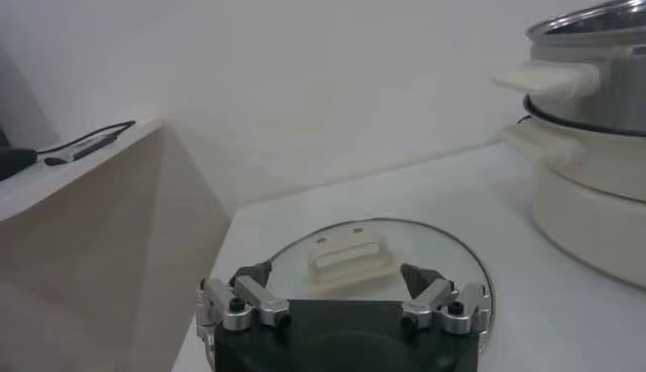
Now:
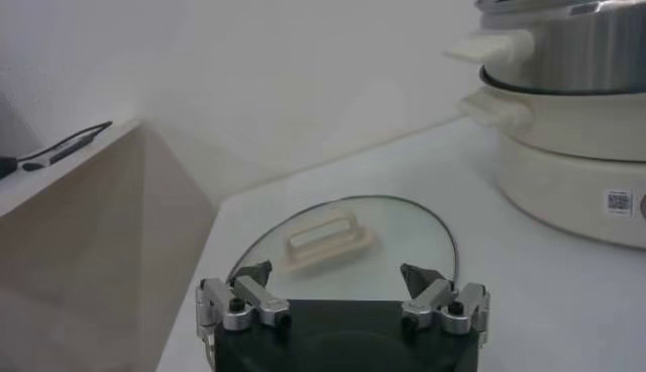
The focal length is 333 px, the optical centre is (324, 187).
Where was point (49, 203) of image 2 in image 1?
[61, 197]
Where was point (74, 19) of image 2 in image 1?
[109, 16]
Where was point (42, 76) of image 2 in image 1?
[70, 70]
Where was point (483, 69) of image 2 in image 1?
[528, 99]
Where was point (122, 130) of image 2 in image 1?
[145, 130]
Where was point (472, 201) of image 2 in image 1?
[504, 234]
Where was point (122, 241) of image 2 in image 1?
[130, 242]
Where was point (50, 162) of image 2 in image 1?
[74, 158]
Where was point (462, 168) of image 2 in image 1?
[491, 198]
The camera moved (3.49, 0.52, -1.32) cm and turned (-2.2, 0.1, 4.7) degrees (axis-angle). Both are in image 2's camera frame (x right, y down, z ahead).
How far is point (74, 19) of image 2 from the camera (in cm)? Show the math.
Match in image 1: (109, 16)
Lens distortion: small
Without the rotation = (109, 16) rotated by (2.2, -0.1, -4.7) degrees = (90, 18)
Disparity in x = 90 − 74 = 16 px
Pixels from centre = 90 − 324 = -234 px
Depth = (focal length × move right − pixels from centre × move ahead) / disparity = (333 × 3.49 − (-234) × (-1.32)) / 16 = (1162.17 − 308.88) / 16 = 853.29 / 16 = 53.3 cm
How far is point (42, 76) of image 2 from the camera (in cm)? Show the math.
Match in image 1: (70, 70)
Lens distortion: small
Without the rotation = (70, 70) rotated by (2.2, -0.1, -4.7) degrees = (56, 77)
Disparity in x = 56 − 42 = 14 px
Pixels from centre = 56 − 324 = -268 px
Depth = (focal length × move right − pixels from centre × move ahead) / disparity = (333 × 3.49 − (-268) × (-1.32)) / 14 = (1162.17 − 353.76) / 14 = 808.41 / 14 = 57.7 cm
